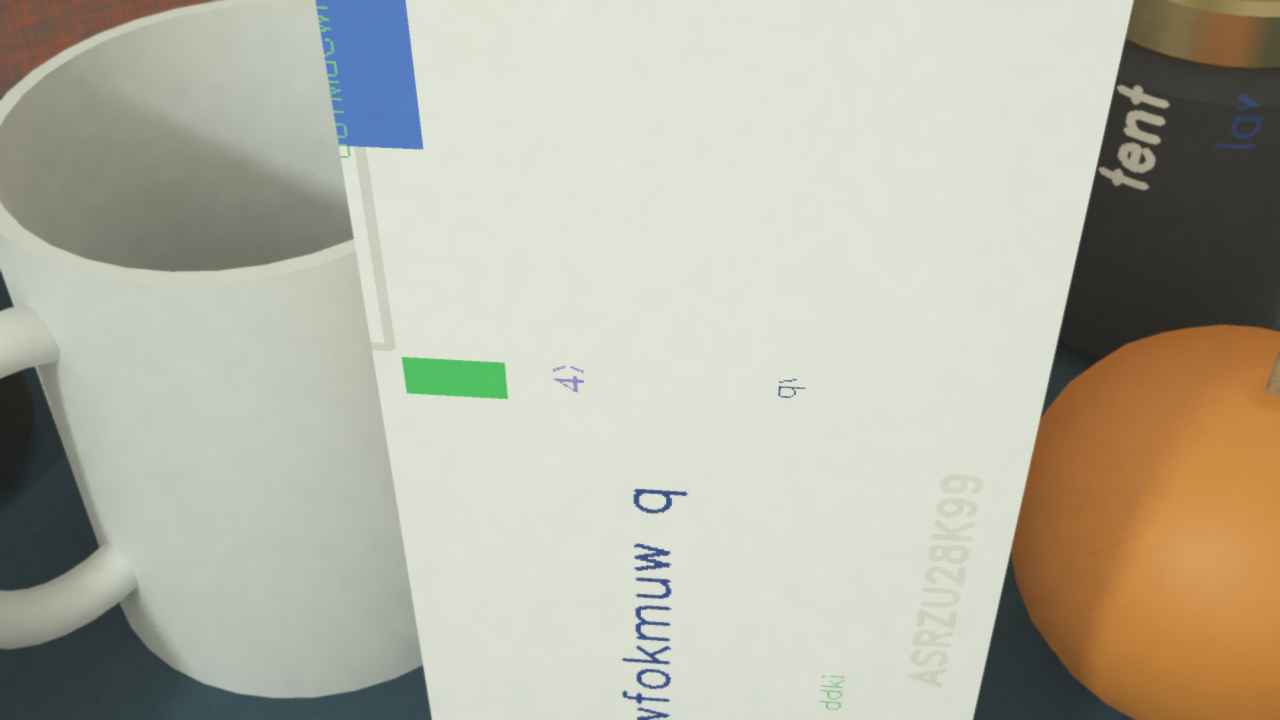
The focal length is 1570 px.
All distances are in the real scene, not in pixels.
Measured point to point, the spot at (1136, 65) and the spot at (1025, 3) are 186 millimetres apart.
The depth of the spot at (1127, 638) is 255 millimetres.
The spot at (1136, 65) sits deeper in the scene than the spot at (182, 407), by 68 millimetres.
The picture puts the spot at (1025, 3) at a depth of 141 millimetres.
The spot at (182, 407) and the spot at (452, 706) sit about 66 millimetres from each other.
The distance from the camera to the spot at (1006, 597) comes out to 312 millimetres.
